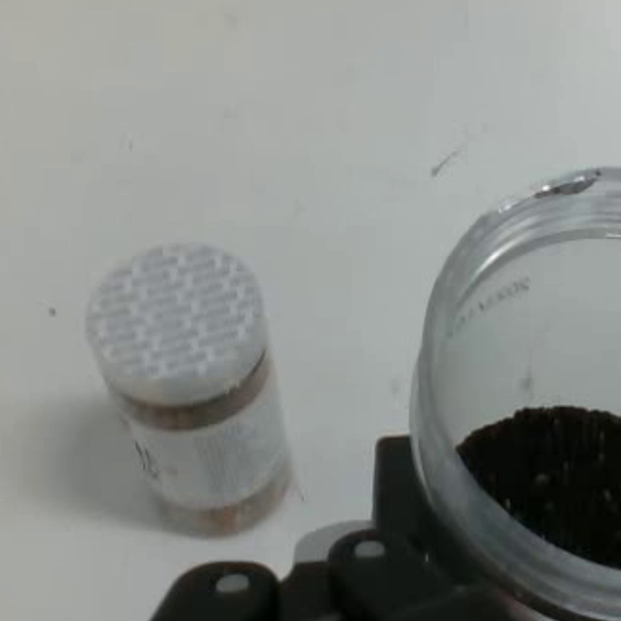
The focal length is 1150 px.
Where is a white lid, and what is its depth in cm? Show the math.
Pixel: (174, 320)
Edge pixels: (91, 341), (261, 307)
Size in pixels = √((261 − 91)² + (341 − 307)²) = 173 px
Actual size ≈ 6.1 cm
Depth = focal length × actual size / size in pixels = 1150 × 6.1 / 173 = 40.5 cm
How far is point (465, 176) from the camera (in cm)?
62.0
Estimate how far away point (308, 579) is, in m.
0.146
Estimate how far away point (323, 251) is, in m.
0.590
